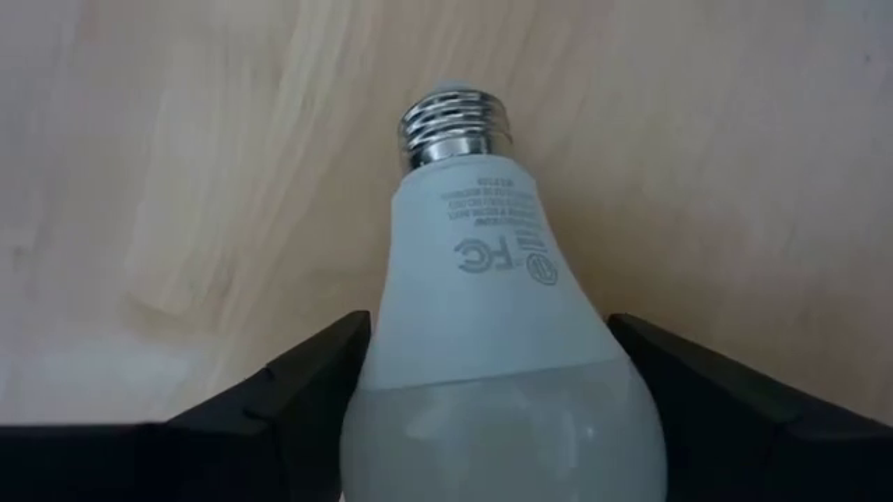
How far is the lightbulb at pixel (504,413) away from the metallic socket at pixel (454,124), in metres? about 0.060 metres
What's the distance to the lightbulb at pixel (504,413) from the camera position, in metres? about 0.063 metres
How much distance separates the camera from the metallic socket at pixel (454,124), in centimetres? about 9.5 centimetres
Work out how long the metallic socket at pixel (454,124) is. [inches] about 1.0 inches
